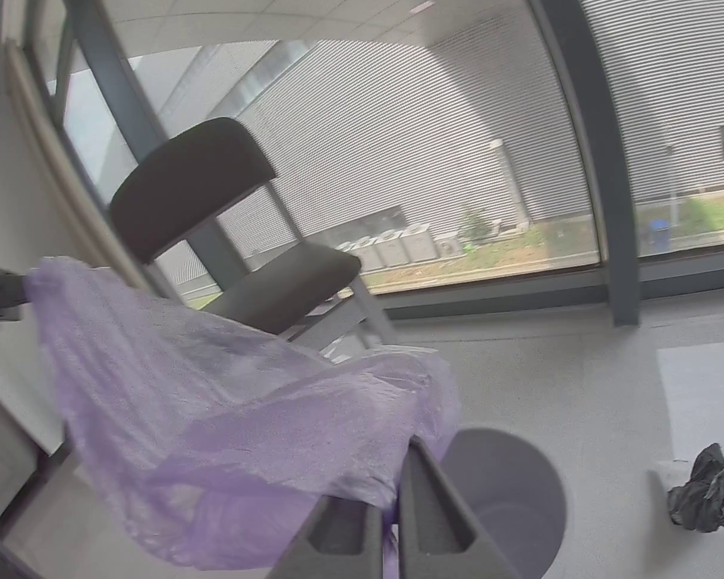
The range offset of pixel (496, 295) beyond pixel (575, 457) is 36.7 cm.
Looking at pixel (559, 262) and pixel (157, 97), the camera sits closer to pixel (559, 262).
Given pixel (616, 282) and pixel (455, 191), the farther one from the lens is pixel (455, 191).
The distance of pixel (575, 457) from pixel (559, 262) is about 47.8 cm.
